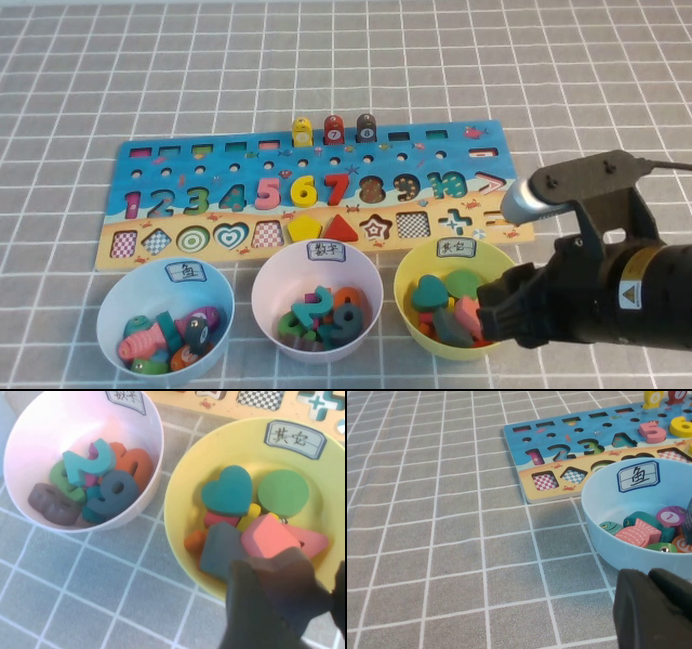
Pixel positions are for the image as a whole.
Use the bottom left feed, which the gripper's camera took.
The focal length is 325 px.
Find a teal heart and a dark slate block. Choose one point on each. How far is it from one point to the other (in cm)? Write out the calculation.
Teal heart: pixel (229, 490), depth ≈ 22.3 cm
Dark slate block: pixel (218, 549), depth ≈ 20.2 cm
Gap across the image ≈ 4.0 cm
Depth gap = 22.3 - 20.2 = 2.1 cm
Total distance = sqrt(gap across the image^2 + depth gap^2) = sqrt(4.0^2 + 2.1^2) = 4.5 cm
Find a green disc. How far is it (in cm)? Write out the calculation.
Position in the image: (283, 492)
Edges: (263, 478), (303, 506)
Size in pixels = sqrt((303 - 263)^2 + (506 - 478)^2) = 49 px
Real size ≈ 3.3 cm
Depth = focal length * real size / size in pixels = 325 * 3.3 / 49 = 21.9 cm
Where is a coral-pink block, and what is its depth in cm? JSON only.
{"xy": [267, 539], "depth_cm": 20.1}
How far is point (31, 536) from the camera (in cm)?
27.6
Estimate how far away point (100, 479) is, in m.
0.26
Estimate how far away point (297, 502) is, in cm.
22.3
